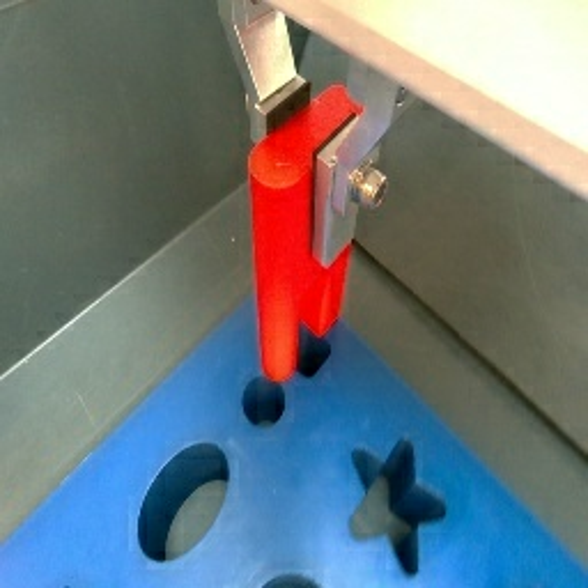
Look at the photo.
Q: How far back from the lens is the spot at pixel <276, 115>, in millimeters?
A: Roughly 127 millimeters.
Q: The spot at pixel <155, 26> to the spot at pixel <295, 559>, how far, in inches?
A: Roughly 10 inches.
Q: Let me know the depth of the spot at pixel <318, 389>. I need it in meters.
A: Roughly 0.19 meters.
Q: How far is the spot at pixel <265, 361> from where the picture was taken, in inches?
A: Roughly 7 inches.
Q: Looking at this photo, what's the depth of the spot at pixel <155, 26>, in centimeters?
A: Roughly 24 centimeters.
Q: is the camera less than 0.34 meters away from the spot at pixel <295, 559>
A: Yes.
